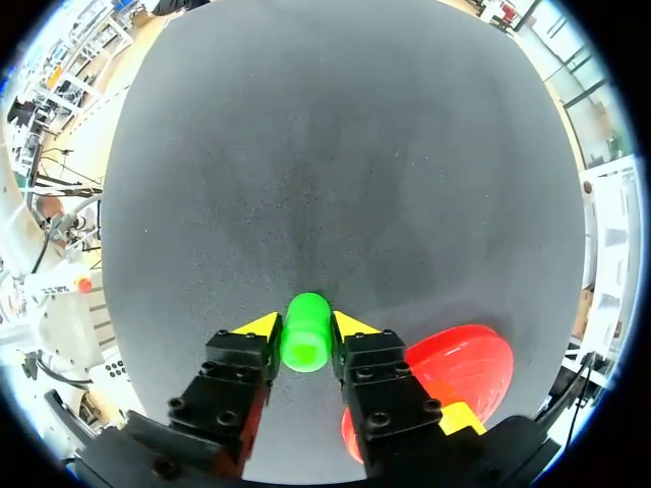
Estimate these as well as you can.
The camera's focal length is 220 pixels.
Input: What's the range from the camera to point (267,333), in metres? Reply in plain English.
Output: In this image, the depth of point (267,333) is roughly 0.083 metres.
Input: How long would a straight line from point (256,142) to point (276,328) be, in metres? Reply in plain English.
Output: The distance from point (256,142) to point (276,328) is 0.117 metres.
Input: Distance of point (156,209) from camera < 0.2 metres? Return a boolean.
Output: true
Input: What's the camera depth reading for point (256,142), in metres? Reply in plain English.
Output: The picture puts point (256,142) at a depth of 0.134 metres.
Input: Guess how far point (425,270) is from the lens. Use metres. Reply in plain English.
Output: In camera coordinates, point (425,270) has a depth of 0.127 metres.
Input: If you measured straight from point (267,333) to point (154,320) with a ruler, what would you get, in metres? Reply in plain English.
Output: The estimated distance from point (154,320) to point (267,333) is 0.133 metres.
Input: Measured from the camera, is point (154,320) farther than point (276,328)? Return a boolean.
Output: true
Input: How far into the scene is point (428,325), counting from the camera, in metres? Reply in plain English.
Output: Point (428,325) has a depth from the camera of 0.126 metres.
